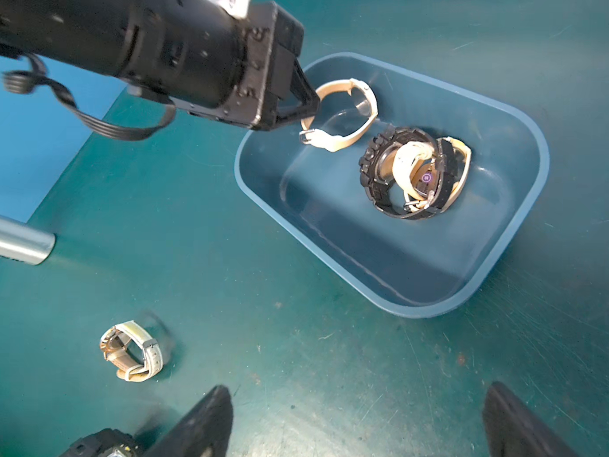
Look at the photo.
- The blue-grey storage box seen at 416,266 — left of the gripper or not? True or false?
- False.
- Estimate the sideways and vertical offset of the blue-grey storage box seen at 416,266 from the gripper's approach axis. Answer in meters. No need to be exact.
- Right: 0.05 m and down: 0.05 m.
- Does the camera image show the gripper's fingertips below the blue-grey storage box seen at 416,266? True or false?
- True.
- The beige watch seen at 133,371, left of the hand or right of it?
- Left.
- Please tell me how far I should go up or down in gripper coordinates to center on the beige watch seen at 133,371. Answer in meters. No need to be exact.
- Down: 0.15 m.
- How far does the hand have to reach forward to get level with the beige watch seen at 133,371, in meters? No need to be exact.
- 0.15 m.
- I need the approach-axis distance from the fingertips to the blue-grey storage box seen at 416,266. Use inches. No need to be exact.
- 6 in.
